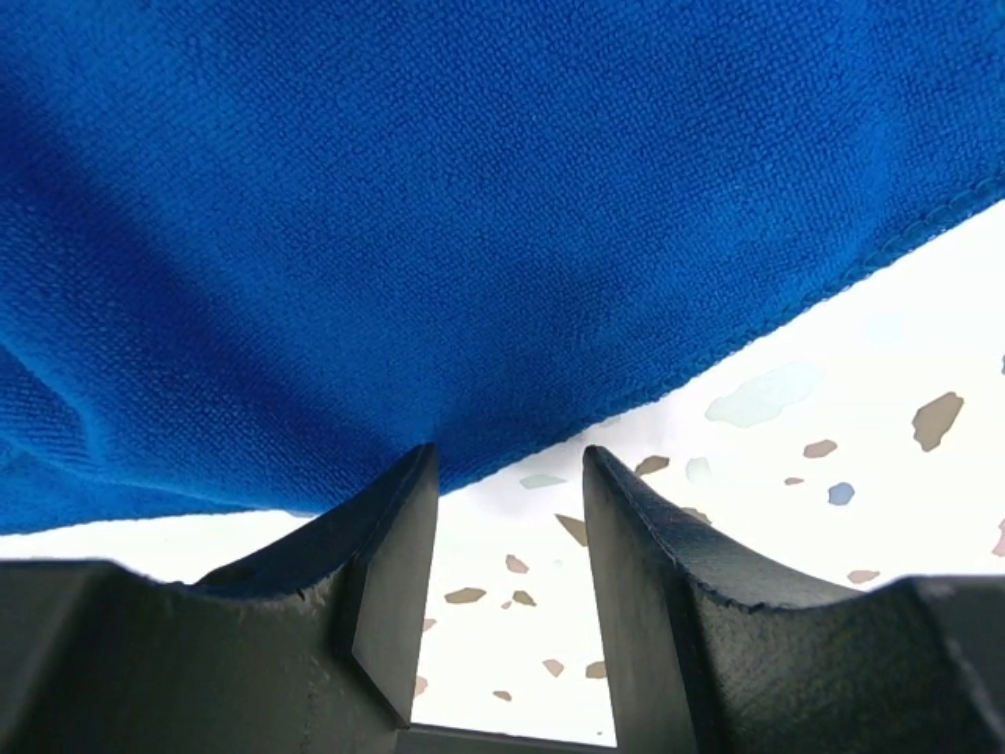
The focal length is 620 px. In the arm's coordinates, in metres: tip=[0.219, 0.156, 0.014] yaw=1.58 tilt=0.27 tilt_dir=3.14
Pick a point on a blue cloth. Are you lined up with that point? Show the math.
Blue cloth: at (322, 236)
Where the gripper would land: (509, 443)
Error right in the picture ≈ -0.036 m
Error up in the picture ≈ 0.055 m
Picture right, in the arm's axes = (cos(yaw), sin(yaw)) = (cos(1.58), sin(1.58)) = (-0.009, 1.000)
Picture up, in the arm's axes = (-sin(yaw), cos(yaw)) = (-1.000, -0.009)
Move = error right × picture right + error up × picture up = -0.036 × (-0.009, 1.000) + 0.055 × (-1.000, -0.009) = (-0.055, -0.036) m
New position = tip + move = (0.219, 0.156) + (-0.055, -0.036) = (0.164, 0.120) m
Length of the move = √((-0.055)² + (-0.036)²) = 0.066 m
Lined up (within 0.02 m)? 0.066 ≥ 0.02, so no
